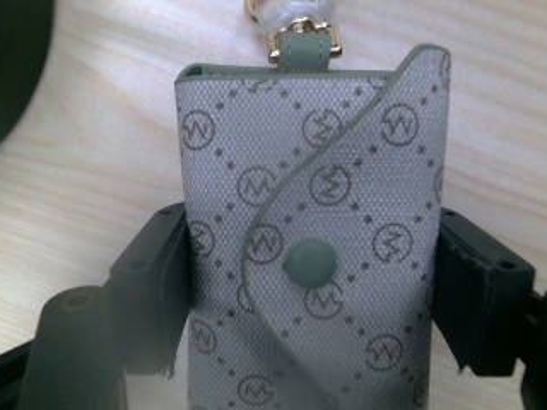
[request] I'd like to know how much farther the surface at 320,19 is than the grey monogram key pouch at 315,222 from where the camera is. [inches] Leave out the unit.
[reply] 1.1
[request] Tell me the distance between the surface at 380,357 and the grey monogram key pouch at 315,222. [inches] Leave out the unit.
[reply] 1.3
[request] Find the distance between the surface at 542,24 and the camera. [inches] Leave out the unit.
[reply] 4.5
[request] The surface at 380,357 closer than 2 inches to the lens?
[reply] nope
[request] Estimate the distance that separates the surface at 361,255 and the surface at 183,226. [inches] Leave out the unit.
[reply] 1.6
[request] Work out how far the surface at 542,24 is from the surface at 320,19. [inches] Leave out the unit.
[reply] 2.8
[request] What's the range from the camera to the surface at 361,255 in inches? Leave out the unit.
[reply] 3.0
